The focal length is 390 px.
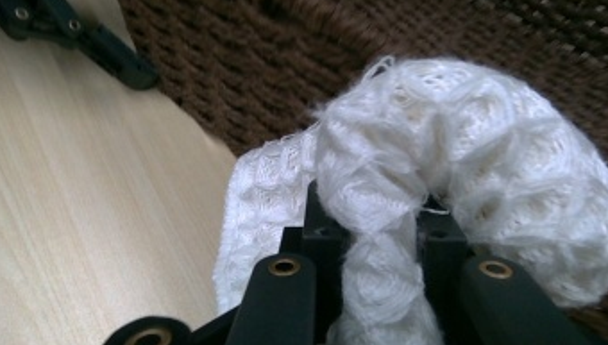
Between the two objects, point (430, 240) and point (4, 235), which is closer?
point (430, 240)

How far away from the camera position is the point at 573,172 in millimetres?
71

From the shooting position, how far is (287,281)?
0.067 m

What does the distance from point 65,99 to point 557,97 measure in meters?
0.325

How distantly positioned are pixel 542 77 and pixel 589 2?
6.4 centimetres

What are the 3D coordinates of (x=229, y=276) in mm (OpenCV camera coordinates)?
(-20, 29, 108)

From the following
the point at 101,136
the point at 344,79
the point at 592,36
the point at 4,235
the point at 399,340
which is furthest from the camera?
the point at 592,36

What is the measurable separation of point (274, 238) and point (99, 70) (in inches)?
8.39

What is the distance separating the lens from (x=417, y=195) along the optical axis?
0.269ft

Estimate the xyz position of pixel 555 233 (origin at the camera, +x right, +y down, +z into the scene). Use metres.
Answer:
(0.049, 0.012, 0.072)

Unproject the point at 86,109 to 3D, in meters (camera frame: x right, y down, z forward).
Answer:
(-0.129, -0.037, 0.240)

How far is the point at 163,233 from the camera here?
0.197 metres

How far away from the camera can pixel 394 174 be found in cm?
8.1

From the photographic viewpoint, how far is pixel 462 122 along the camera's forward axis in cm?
7.6

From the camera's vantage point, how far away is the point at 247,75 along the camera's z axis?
0.156 metres

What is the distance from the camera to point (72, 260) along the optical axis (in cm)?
18.7

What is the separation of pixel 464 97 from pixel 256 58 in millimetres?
87

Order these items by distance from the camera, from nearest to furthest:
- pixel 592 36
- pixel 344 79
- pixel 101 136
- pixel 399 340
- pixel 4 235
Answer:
pixel 399 340 < pixel 344 79 < pixel 4 235 < pixel 101 136 < pixel 592 36

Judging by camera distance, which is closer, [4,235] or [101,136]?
[4,235]

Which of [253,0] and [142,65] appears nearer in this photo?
[253,0]

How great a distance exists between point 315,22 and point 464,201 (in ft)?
0.210

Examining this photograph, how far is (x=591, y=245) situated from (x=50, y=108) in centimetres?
27.0

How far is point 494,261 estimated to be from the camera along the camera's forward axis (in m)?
0.070
